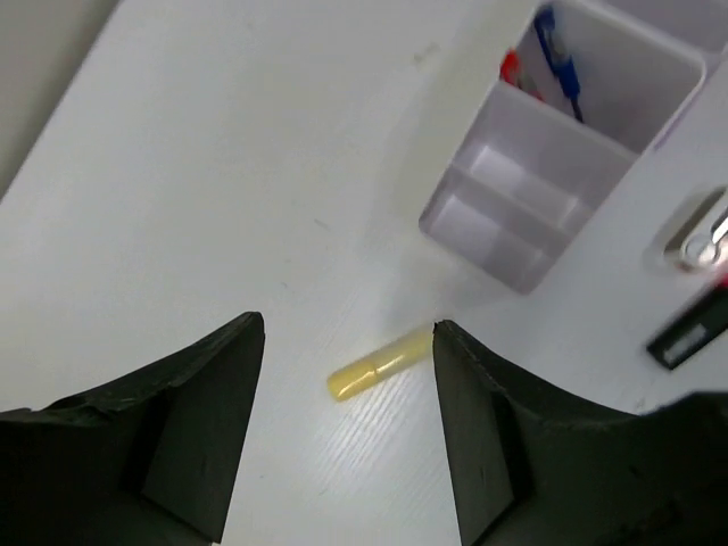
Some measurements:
depth check: the point at [629, 107] beyond the cream stick at pixel [381, 361]? Answer yes or no.
No

I'd like to know how much farther the point at [43, 296] is than the point at [367, 166] from where the camera is.
5.9 centimeters

What is the depth value of the point at [289, 246]?
40.4 centimeters

The point at [485, 316] and the cream stick at pixel [381, 361]: distance?
9.3 centimeters

